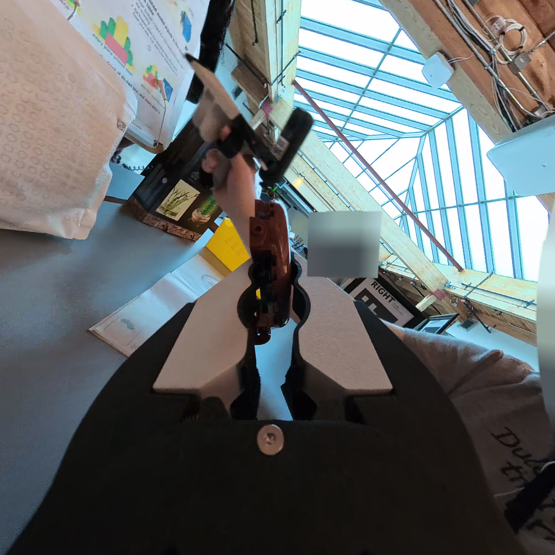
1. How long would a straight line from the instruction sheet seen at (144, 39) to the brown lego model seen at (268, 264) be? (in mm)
About 421mm apart.
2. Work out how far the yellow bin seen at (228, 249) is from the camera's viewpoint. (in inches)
Close to 26.5in.
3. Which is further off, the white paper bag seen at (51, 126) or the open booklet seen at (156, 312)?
The open booklet is the farther one.
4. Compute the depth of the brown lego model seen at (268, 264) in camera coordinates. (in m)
It's 0.116m away.
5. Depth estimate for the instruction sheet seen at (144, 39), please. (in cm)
That's 32.0cm.
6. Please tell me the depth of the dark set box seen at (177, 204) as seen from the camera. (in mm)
Roughly 502mm from the viewpoint.
